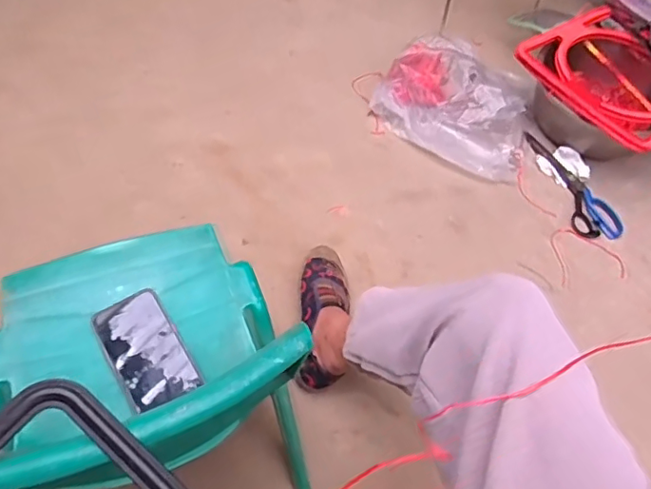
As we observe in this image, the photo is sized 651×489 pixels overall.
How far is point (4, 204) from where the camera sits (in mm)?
1056

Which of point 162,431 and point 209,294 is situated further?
point 209,294

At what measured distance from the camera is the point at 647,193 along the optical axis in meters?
1.14

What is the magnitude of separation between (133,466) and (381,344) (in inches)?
14.84

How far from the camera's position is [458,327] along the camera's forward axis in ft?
1.60

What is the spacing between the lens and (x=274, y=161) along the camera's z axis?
119.1cm

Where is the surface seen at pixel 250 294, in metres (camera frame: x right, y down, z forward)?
(-0.091, 0.060, 0.661)

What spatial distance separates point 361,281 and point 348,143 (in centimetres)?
35.9

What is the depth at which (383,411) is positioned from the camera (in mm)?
845

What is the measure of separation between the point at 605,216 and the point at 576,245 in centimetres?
10.6

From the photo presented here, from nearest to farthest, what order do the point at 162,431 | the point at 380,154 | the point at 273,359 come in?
1. the point at 162,431
2. the point at 273,359
3. the point at 380,154

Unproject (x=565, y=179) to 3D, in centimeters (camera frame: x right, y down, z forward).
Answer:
(51.4, -13.9, 116.6)

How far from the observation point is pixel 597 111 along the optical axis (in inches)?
42.72

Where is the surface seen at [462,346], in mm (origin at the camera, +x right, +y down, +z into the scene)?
(121, 90, 483)

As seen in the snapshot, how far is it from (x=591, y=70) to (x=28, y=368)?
4.231 feet

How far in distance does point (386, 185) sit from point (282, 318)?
1.186 feet

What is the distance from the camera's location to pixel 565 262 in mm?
1065

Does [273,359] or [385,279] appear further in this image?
[385,279]

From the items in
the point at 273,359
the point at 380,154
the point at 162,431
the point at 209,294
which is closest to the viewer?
the point at 162,431

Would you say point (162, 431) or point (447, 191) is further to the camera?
point (447, 191)

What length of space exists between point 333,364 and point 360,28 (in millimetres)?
1108

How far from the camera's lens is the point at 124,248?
672mm

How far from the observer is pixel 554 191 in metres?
1.15
